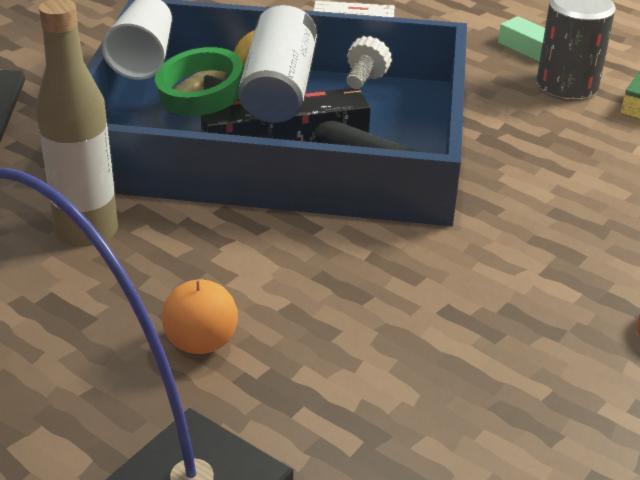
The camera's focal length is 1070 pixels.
> Quick one: depth of the cup located at (136, 43)?
120.4 centimeters
> Where along the depth axis is the bolt located at (367, 61), counting from the camera?
119.1 centimeters
> Which sits further from the lens, the surface at (593, 423) or the block located at (522, 37)?
the block located at (522, 37)
